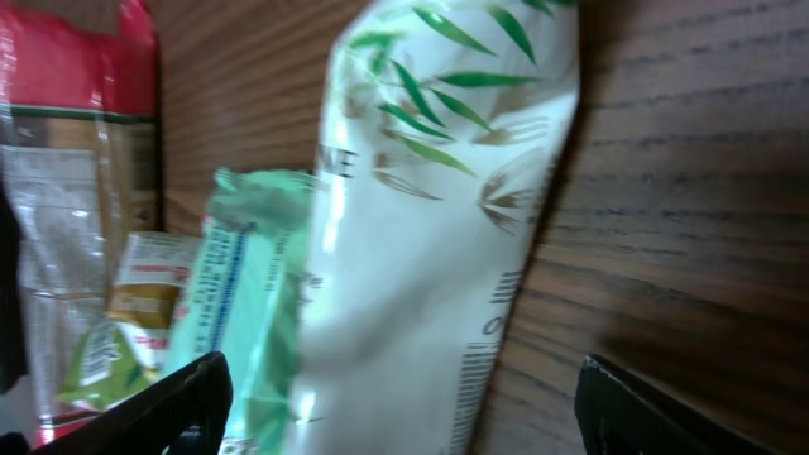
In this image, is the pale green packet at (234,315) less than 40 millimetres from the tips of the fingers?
no
